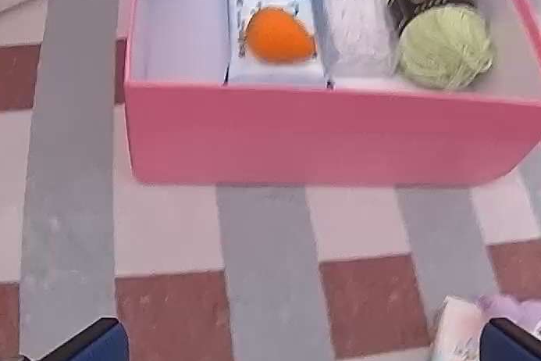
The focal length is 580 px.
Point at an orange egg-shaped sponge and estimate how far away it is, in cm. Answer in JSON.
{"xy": [281, 35], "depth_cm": 41.6}
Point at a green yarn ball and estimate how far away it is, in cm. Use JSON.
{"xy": [439, 32], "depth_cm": 42.8}
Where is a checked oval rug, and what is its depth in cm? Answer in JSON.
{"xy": [215, 244], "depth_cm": 38.4}
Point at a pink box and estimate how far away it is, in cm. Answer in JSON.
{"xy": [338, 143], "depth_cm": 37.1}
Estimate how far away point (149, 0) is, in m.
0.431
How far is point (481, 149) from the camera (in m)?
0.394
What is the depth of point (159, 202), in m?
0.391
